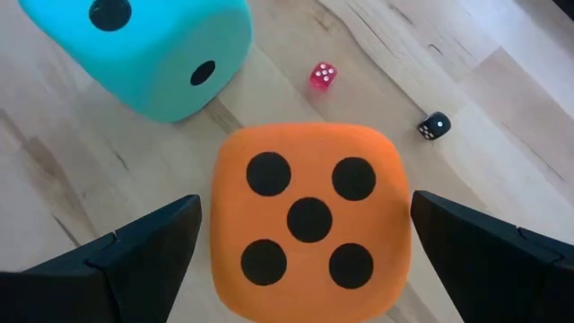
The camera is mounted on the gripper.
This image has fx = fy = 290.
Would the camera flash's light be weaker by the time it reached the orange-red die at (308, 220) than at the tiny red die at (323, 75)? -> No.
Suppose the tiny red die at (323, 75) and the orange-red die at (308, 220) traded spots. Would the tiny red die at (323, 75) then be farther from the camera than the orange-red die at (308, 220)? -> No.
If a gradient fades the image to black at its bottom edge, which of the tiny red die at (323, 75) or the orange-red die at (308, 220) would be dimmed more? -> The orange-red die.
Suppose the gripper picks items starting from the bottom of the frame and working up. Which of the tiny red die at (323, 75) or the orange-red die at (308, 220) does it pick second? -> The tiny red die.
